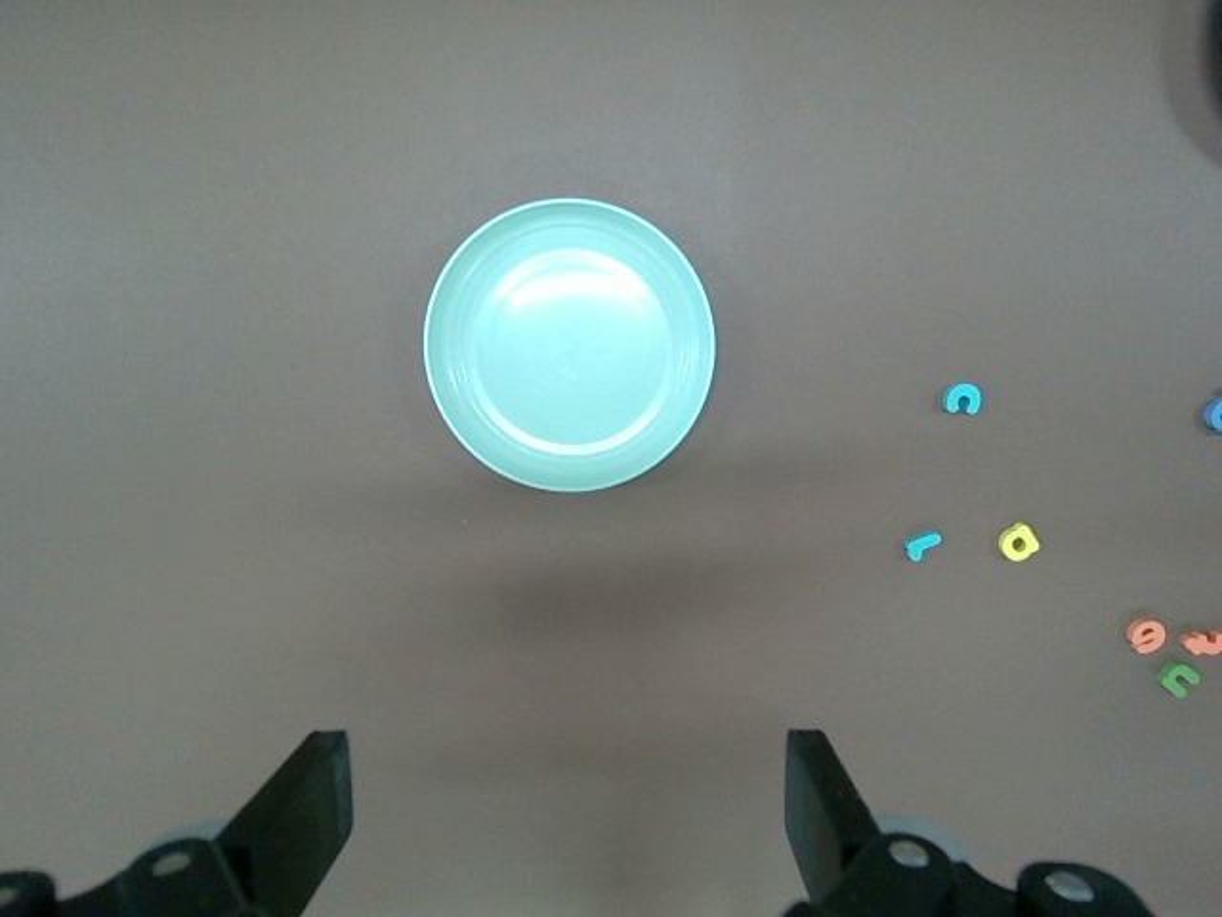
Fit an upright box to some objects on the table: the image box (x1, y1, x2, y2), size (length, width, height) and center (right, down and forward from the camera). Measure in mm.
- turquoise plate: [424, 199, 714, 491], [193, 192, 22], [-28, -76, 518] mm

